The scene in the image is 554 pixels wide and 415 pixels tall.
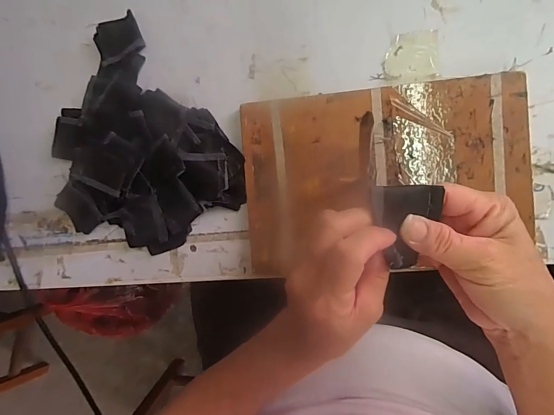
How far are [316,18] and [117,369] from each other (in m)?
1.306

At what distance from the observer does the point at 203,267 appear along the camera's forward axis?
0.382 metres

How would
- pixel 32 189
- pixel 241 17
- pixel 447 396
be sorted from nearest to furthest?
pixel 447 396
pixel 241 17
pixel 32 189

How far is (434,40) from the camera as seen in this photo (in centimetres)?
32.5

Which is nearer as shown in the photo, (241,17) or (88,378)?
(241,17)

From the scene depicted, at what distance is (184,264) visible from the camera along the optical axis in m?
0.389

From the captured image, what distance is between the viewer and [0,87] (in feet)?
1.476

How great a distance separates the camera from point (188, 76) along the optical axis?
38.0 cm

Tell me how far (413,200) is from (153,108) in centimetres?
29.8

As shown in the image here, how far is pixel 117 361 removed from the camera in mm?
1223

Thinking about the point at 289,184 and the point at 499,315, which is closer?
the point at 499,315

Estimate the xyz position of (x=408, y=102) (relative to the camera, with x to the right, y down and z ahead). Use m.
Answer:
(0.127, -0.101, 0.320)

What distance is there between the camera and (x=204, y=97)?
376 millimetres

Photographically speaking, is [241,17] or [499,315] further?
[241,17]

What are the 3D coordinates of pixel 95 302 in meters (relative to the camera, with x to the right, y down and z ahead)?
(-0.555, 0.293, 1.087)

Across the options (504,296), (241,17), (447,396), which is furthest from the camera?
(241,17)

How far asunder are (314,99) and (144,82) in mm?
193

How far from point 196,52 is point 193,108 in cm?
6.4

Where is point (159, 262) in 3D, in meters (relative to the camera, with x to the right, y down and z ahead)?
(-0.133, 0.062, 0.395)

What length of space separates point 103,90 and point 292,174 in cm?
23.4

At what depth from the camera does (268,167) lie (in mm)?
353

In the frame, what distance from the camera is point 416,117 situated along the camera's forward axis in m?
0.319

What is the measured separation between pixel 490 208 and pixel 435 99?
0.503 ft
